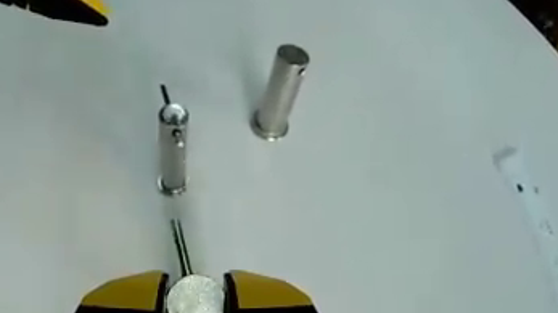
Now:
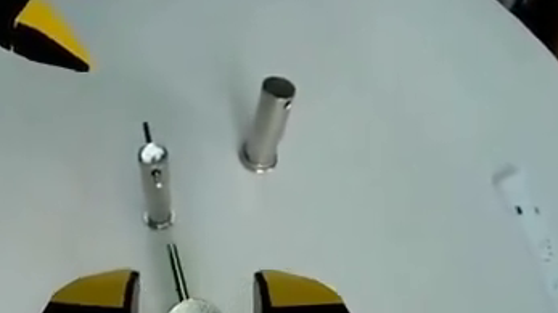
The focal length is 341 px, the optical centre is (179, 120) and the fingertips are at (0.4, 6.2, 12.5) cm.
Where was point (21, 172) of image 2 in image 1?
[32, 140]
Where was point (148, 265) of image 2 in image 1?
[163, 235]
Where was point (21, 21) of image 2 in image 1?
out of view
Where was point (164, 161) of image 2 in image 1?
[185, 122]
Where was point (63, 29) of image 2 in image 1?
out of view
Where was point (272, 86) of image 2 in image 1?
[286, 53]
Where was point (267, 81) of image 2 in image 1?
[281, 48]
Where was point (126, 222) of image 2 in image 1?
[138, 190]
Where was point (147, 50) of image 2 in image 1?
[156, 20]
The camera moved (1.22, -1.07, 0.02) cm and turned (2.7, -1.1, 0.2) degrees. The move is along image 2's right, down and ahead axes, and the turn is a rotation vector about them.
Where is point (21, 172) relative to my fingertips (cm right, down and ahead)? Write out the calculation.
Same point in image 1: (32, 140)
Lens distortion: too large to triangulate
Estimated depth ≈ 21.5 cm
Right of the camera ≈ -10.9 cm
Down from the camera ≈ 3.6 cm
Offset = (right, down, depth) − fingertips = (-10.9, 3.6, 21.5) − (0.4, 6.2, 12.5) = (-11.3, -2.6, 9.0) cm
Between the fingers? no
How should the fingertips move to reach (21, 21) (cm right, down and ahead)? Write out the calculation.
Same point in image 1: out of view, so can't triangulate
Estimated depth ≈ 15.3 cm
Right of the camera ≈ -7.9 cm
Down from the camera ≈ -5.0 cm
Offset = (right, down, depth) − fingertips = (-7.9, -5.0, 15.3) − (0.4, 6.2, 12.5) = (-8.3, -11.2, 2.8) cm
Between the fingers? no
